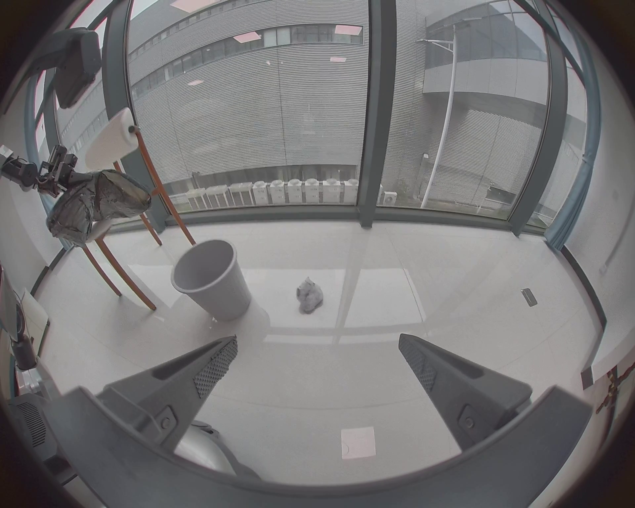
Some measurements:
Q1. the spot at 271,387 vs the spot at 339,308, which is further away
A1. The spot at 339,308

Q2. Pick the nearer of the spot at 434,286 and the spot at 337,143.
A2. The spot at 434,286

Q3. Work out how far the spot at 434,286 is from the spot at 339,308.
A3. Approximately 430 millimetres

